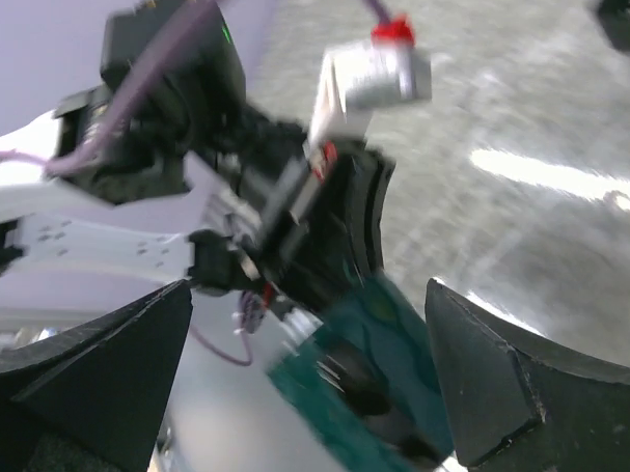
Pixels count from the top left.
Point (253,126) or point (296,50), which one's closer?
point (253,126)
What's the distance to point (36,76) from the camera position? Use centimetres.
64.8
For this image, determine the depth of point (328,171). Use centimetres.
22.2
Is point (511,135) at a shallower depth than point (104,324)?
no
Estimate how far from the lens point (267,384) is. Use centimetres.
62.3
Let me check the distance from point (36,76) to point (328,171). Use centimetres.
65.7
